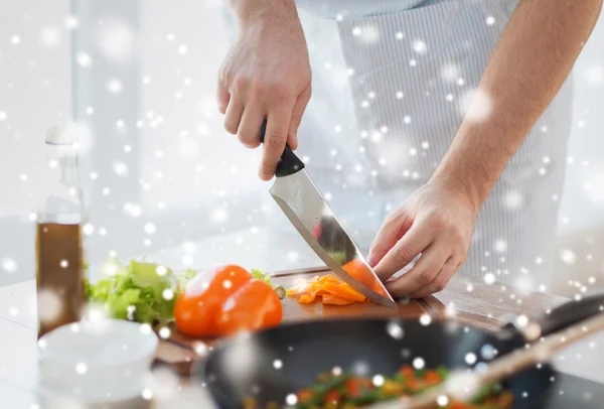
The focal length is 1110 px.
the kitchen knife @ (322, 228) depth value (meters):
1.36
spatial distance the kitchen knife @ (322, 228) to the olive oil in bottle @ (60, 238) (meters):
0.32
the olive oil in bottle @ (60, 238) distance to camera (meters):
1.21
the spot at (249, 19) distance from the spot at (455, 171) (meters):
0.34
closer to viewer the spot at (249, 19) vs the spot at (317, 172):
spot at (249, 19)
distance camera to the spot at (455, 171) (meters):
1.48
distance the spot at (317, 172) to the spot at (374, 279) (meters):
0.45
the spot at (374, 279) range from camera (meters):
1.35
